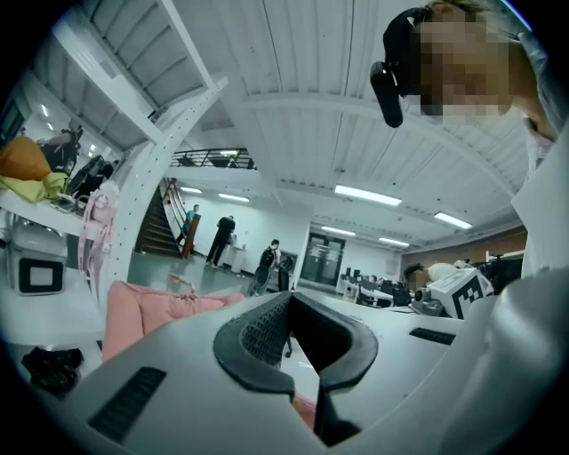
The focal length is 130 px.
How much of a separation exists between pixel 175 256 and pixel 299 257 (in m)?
3.370

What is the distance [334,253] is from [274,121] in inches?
182.82

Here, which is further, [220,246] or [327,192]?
[220,246]

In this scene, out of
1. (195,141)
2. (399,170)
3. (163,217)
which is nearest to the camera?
(399,170)

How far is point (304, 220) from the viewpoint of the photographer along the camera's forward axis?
4.129 meters

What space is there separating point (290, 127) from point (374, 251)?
16.263 feet

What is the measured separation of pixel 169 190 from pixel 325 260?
618.0 centimetres

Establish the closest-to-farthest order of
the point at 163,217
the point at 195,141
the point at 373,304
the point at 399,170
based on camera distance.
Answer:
the point at 399,170, the point at 373,304, the point at 163,217, the point at 195,141

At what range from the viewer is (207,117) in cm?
261.6

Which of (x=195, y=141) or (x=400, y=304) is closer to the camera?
(x=400, y=304)

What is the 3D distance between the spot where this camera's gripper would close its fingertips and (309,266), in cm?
511.0

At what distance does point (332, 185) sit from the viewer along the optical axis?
2.822 m

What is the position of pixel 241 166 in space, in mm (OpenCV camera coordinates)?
(-1429, -1870, 3815)

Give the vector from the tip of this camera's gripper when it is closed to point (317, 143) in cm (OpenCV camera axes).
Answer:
(45.6, -135.7, 175.9)

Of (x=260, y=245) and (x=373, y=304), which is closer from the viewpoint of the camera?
(x=373, y=304)

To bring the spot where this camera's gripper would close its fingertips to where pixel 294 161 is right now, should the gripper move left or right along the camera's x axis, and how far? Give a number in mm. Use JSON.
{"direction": "right", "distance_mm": 122}

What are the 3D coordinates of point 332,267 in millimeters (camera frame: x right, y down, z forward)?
(1675, 1514, 4868)

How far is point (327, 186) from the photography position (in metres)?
2.907

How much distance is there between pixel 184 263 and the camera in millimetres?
2714

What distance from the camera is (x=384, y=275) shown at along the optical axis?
432.8 centimetres

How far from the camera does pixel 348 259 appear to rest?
4614mm

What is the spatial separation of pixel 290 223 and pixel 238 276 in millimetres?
2145

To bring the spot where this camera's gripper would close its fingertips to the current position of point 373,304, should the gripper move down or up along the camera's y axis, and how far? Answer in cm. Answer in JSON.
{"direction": "down", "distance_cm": 175.7}

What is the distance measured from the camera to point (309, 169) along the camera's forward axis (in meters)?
2.518

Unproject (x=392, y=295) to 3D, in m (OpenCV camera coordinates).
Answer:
(2.413, 1.579, 2.453)

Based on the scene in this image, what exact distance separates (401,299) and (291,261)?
2.690 metres

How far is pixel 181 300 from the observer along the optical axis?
43.6cm
